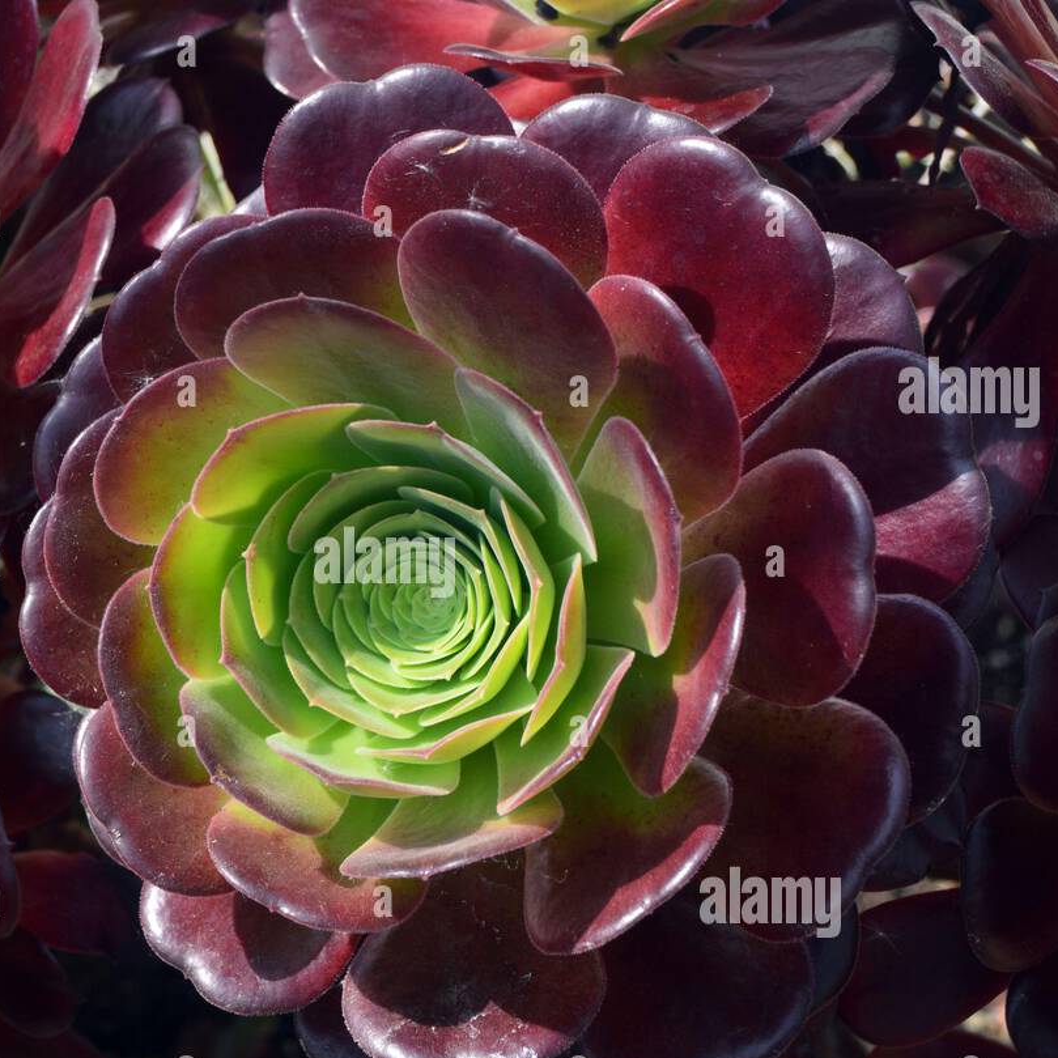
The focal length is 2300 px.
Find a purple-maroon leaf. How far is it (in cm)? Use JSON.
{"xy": [1049, 356], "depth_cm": 49.4}
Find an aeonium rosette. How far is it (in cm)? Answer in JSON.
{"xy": [505, 585], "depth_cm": 43.2}
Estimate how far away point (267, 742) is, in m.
0.439
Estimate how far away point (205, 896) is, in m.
0.452
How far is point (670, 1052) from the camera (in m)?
0.436
